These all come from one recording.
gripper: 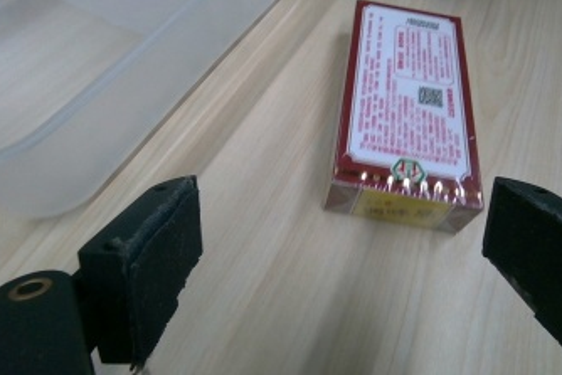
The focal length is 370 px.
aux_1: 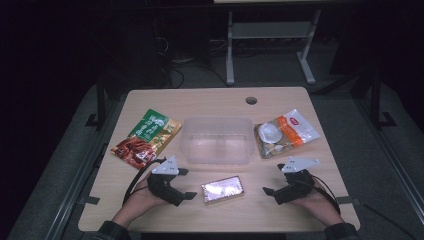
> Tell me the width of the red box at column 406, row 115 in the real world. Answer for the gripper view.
Best guess: 0.057 m.
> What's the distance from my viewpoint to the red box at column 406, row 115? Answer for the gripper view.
Around 0.157 m.
